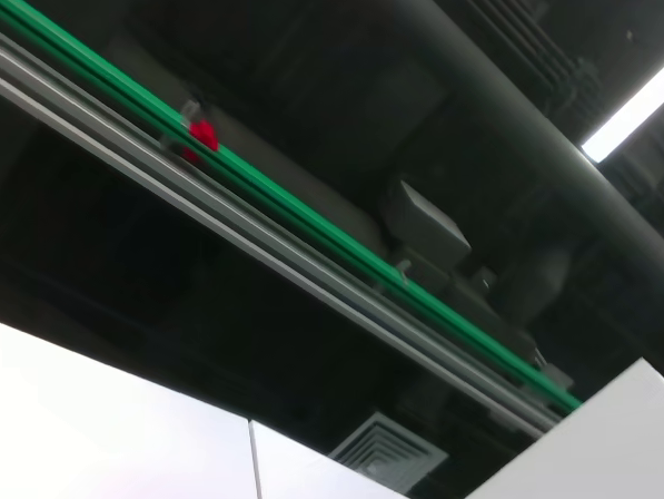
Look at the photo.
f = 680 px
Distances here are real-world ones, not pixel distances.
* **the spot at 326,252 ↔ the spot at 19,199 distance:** 1.11 m
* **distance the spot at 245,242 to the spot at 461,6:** 1.29 m
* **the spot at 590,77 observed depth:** 2.81 m
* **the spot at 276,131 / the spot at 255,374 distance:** 1.10 m
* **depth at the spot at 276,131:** 2.86 m
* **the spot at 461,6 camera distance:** 2.65 m
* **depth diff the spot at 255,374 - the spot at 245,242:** 0.87 m
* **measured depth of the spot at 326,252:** 2.48 m
